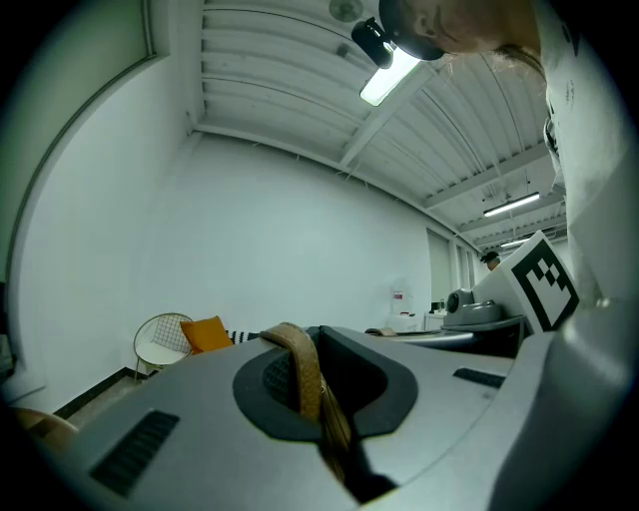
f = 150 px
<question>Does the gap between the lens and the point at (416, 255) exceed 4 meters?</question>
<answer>no</answer>
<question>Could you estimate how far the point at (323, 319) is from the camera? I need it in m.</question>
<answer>1.580 meters from the camera.</answer>
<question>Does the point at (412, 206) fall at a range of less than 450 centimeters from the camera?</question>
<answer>yes</answer>
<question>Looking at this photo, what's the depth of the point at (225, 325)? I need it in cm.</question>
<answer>Approximately 117.5 centimeters.</answer>
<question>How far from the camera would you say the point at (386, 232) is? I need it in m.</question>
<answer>It's about 2.304 meters away.</answer>
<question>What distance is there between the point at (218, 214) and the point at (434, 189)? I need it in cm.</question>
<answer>About 349.9 centimeters apart.</answer>
